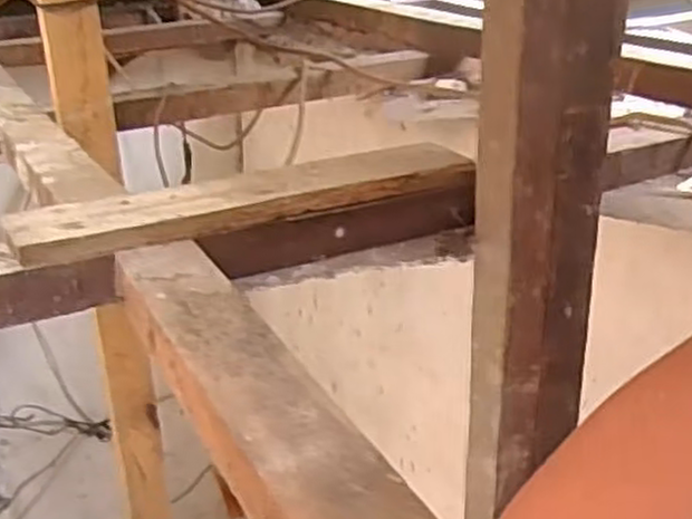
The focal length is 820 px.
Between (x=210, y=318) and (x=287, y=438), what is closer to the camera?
(x=287, y=438)

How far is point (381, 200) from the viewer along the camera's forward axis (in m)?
0.673

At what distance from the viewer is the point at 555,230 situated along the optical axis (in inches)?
28.38

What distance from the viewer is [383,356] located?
5.076 ft

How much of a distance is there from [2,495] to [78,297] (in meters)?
1.528

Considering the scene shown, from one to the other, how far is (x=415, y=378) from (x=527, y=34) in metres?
0.921

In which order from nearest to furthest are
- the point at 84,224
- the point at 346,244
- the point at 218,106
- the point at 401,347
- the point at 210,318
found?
the point at 210,318
the point at 84,224
the point at 346,244
the point at 218,106
the point at 401,347

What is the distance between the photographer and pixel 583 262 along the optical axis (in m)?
0.758

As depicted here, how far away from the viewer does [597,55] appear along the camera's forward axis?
68.6 centimetres

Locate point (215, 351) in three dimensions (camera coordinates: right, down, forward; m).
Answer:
(-0.075, 0.053, 0.470)

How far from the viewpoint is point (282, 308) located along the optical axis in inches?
73.05

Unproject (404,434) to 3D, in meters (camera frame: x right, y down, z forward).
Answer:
(0.108, 0.325, 1.523)

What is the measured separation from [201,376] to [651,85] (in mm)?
730

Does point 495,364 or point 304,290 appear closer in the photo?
point 495,364

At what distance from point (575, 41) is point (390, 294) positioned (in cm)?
86.4

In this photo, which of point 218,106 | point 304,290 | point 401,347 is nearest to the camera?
point 218,106

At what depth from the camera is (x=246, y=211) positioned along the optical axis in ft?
2.044

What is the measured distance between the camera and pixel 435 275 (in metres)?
1.396

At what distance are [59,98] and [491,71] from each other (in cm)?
50.8

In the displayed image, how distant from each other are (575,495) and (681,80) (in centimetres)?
82.0

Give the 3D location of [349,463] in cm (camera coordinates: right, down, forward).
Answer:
(0.2, 9.8, 39.3)

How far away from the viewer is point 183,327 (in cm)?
49.2

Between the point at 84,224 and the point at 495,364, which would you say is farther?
the point at 495,364
